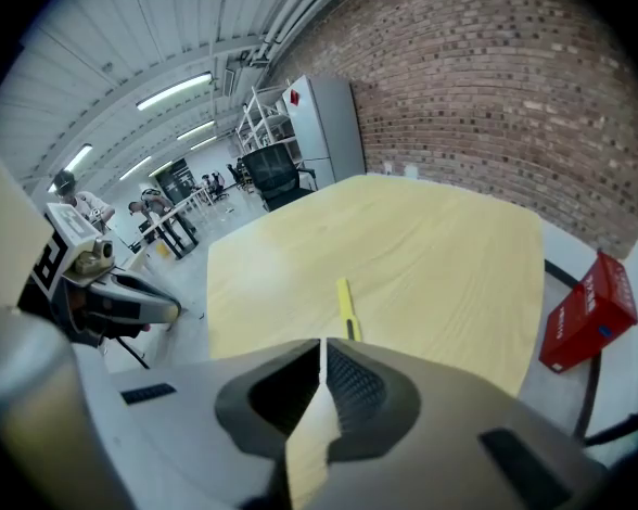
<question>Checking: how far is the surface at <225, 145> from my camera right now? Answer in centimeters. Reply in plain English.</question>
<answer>The surface at <225, 145> lies at roughly 439.8 centimeters from the camera.</answer>
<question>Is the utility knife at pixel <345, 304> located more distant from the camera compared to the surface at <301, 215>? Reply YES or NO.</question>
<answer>NO.</answer>
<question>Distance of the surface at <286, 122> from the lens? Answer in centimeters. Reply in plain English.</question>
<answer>From the look of it, the surface at <286, 122> is 255.0 centimeters from the camera.</answer>
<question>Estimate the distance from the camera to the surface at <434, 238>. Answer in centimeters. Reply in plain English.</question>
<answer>Along the camera's viewing axis, the surface at <434, 238> is 21.6 centimeters out.</answer>
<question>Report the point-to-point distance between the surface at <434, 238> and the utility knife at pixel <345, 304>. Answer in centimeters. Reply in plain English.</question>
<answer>The direct distance between the surface at <434, 238> and the utility knife at pixel <345, 304> works out to 17.3 centimeters.</answer>
